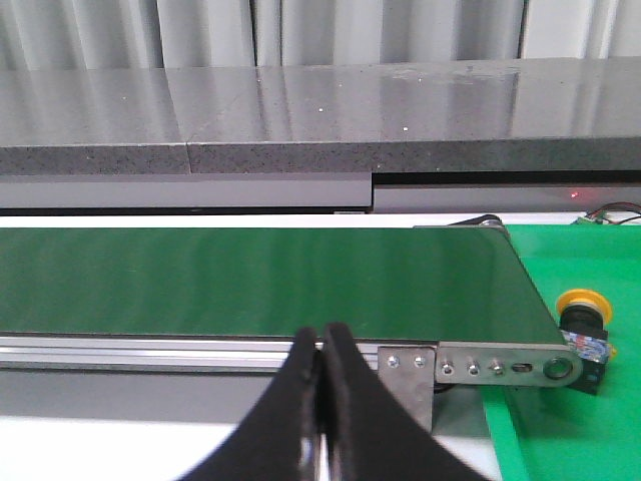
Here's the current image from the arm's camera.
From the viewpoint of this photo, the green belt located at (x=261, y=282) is 0.358 meters away.
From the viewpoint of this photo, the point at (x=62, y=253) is 0.408 meters away.
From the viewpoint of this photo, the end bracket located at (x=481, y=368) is 0.288 meters away.
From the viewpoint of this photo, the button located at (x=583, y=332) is 0.352 meters away.
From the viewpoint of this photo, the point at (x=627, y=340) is 0.388 meters away.
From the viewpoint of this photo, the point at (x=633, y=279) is 0.460 meters away.
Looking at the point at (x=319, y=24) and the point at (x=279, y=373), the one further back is the point at (x=319, y=24).
